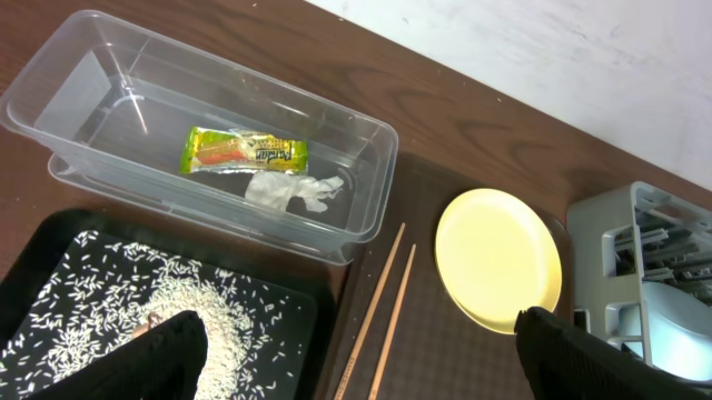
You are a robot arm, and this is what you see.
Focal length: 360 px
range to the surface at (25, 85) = 0.288 m
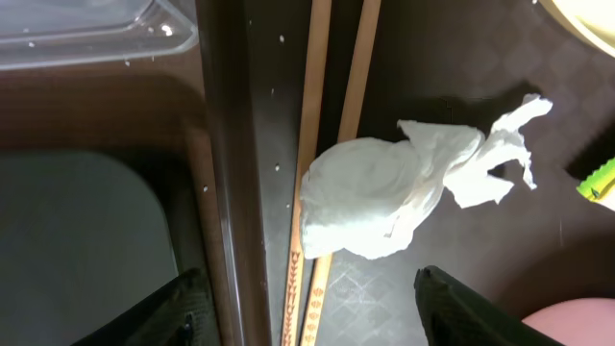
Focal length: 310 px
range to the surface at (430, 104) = 0.127 m
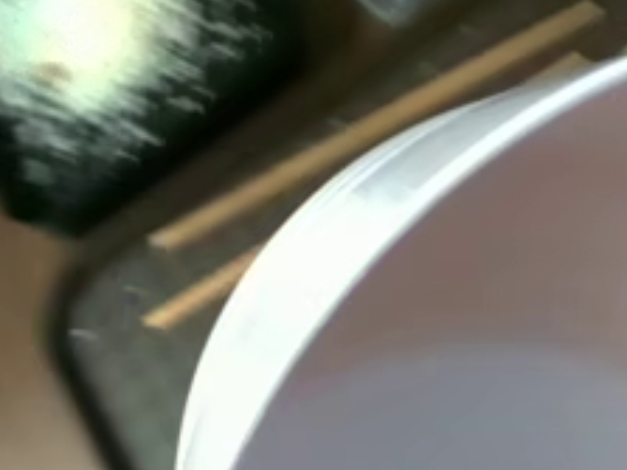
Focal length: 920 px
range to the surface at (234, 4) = 0.508 m
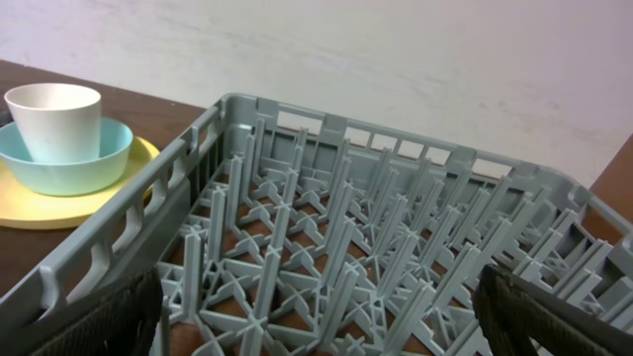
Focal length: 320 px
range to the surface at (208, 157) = 0.364 m
